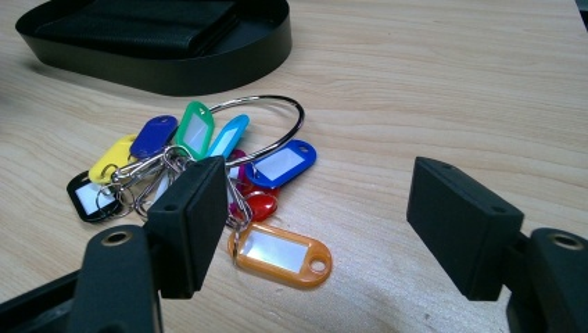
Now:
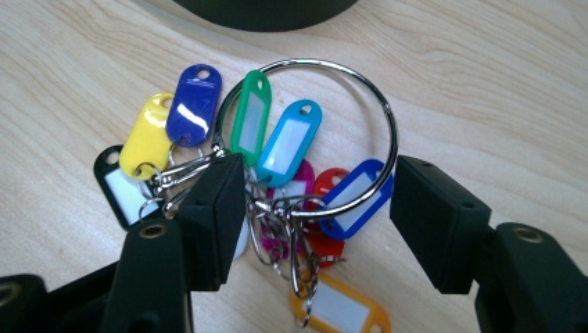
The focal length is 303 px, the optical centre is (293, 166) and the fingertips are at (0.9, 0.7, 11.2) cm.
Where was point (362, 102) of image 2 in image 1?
[284, 115]
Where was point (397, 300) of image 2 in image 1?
[335, 236]
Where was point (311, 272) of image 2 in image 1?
[242, 210]
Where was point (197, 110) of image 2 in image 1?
[156, 137]
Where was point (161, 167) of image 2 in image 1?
[121, 166]
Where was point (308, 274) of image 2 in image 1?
[240, 212]
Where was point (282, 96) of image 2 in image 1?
[222, 123]
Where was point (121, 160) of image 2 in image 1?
[90, 173]
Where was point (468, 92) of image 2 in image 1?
[366, 96]
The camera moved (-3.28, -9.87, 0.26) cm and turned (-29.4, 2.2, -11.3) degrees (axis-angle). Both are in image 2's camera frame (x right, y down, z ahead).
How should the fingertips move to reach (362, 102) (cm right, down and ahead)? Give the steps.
Match in image 1: (284, 115)
Lens distortion: small
With the camera's turn undone = (284, 115) rotated by (29.4, -2.2, 11.3) degrees = (300, -80)
Parallax in y = -80 - 102 = -182 px
Pixels from centre = -80 - 166 = -246 px
Depth = (focal length * move down - pixels from centre * move ahead) / parallax = (303 * (-9.87) - (-246) * 0.26) / (-182) = (-2990.61 - (-63.96)) / (-182) = -2926.65 / (-182) = 16.1 cm
Right of the camera = (x - centre x) * depth / focal length = (362 - 293) * 16.1 / 303 = 3.7 cm
Down from the camera = (y - centre y) * depth / focal length = (102 - 166) * 16.1 / 303 = -3.4 cm
Offset = (right, down, depth) - fingertips = (3.7, -3.4, 16.1) - (0.9, 0.7, 11.2) = (2.8, -4.1, 4.9) cm
Between the fingers? no
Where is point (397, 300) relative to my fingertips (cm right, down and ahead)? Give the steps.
Match in image 1: (335, 236)
Lens distortion: small
With the camera's turn undone = (335, 236) rotated by (29.4, -2.2, 11.3) degrees = (324, 84)
Parallax in y = 84 - 300 = -216 px
Pixels from centre = 84 - 166 = -82 px
Depth = (focal length * move down - pixels from centre * move ahead) / parallax = (303 * (-9.87) - (-82) * 0.26) / (-216) = (-2990.61 - (-21.32)) / (-216) = -2969.29 / (-216) = 13.7 cm
Right of the camera = (x - centre x) * depth / focal length = (397 - 293) * 13.7 / 303 = 4.7 cm
Down from the camera = (y - centre y) * depth / focal length = (300 - 166) * 13.7 / 303 = 6.1 cm
Offset = (right, down, depth) - fingertips = (4.7, 6.1, 13.7) - (0.9, 0.7, 11.2) = (3.8, 5.4, 2.5) cm
Between the fingers? no
